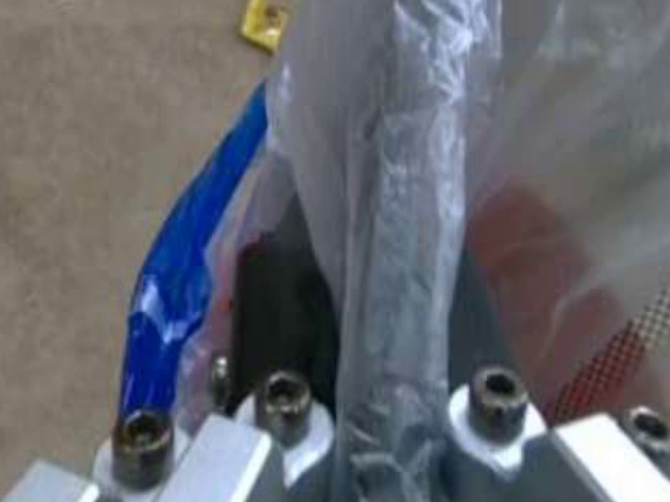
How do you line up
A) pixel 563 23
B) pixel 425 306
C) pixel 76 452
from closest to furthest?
1. pixel 425 306
2. pixel 563 23
3. pixel 76 452

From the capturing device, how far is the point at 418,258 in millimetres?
98

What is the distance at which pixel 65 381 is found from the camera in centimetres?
49.9

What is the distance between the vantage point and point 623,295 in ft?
0.673

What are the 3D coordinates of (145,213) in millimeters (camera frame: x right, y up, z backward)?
(-162, 24, -586)

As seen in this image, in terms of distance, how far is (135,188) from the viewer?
0.594 metres

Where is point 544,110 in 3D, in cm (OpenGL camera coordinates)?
(4.8, 2.4, -16.5)

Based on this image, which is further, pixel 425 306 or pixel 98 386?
pixel 98 386

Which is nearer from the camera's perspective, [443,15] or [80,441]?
[443,15]

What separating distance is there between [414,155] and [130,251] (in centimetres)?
50.0

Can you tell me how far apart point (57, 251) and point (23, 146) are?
80 mm

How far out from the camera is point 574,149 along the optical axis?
176mm

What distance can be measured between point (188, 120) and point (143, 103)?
4.3 cm

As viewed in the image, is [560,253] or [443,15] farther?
[560,253]

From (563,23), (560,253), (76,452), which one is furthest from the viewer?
(76,452)

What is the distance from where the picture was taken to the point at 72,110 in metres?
0.597

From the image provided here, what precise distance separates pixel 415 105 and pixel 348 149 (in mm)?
15

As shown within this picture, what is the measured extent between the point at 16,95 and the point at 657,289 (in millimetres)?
534

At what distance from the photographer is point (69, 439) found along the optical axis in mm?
484

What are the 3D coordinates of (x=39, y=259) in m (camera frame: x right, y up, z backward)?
(-0.231, -0.005, -0.529)

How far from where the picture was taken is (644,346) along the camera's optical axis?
0.213 meters

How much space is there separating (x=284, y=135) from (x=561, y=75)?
6.8 cm

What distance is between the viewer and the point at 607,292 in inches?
8.05
